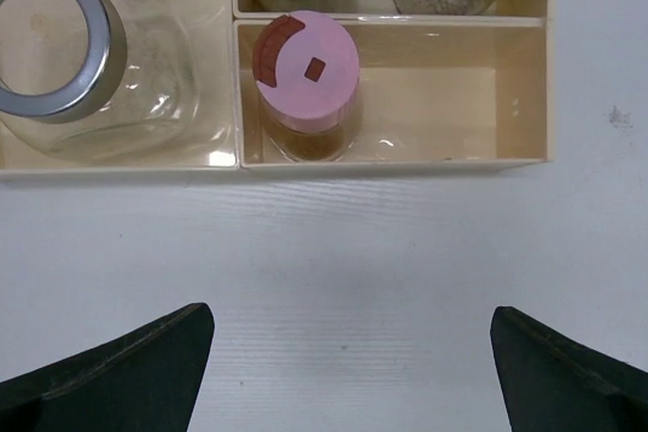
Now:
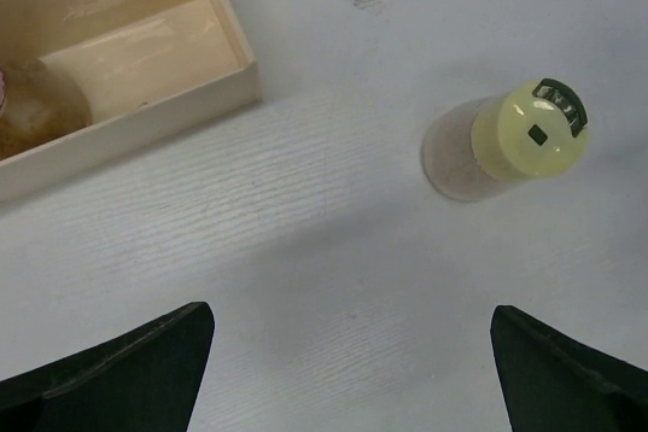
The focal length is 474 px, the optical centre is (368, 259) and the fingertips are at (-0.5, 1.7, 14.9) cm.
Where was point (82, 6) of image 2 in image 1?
[409, 48]
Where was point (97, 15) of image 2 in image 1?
[407, 55]
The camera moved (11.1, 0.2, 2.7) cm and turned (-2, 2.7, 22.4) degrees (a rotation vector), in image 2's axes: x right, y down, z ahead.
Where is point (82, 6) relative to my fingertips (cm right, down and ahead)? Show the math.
Match in image 1: (409, 48)
Lens distortion: small
Without the rotation = (409, 48) rotated by (2, -2.7, -22.4) degrees = (300, 33)
Shift in x = 300 - 82 = 218 px
Pixels from centre = 300 - 368 = -68 px
Depth = (focal length × move right - pixels from centre × move ahead) / shift = (474 × 11.1 - (-68) × 2.7) / 218 = (5261.4 - (-183.6)) / 218 = 5445 / 218 = 25.0 cm
Right of the camera ≈ -15.4 cm
Down from the camera ≈ -13.6 cm
Offset = (right, down, depth) - fingertips = (-15.4, -13.6, 25.0) - (-0.5, 1.7, 14.9) = (-14.9, -15.3, 10.1) cm
Between the fingers? no
